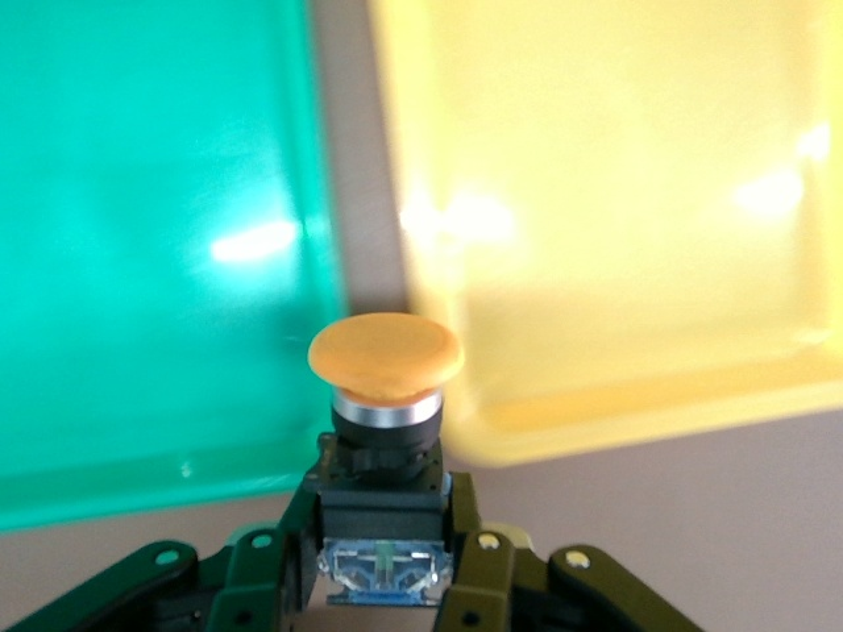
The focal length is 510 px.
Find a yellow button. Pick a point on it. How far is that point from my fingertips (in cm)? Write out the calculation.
Where the fingertips would meet: at (391, 503), depth ~ 16.4 cm
Yellow button: at (385, 358), depth ~ 13.4 cm
Forward = object depth - fingertip depth = 13.4 - 16.4 = -3.0 cm
Right of the fingertips ~ 0.0 cm
Down from the fingertips ~ -4.9 cm
Straight-line distance = sqrt(forward**2 + right**2 + down**2) = sqrt((-3.0)**2 + 0.0**2 + (-4.9)**2) = 5.7 cm
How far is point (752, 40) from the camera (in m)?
0.275
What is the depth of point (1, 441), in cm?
25.7
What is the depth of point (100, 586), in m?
0.101
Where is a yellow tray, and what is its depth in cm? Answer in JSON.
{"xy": [619, 200], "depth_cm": 27.7}
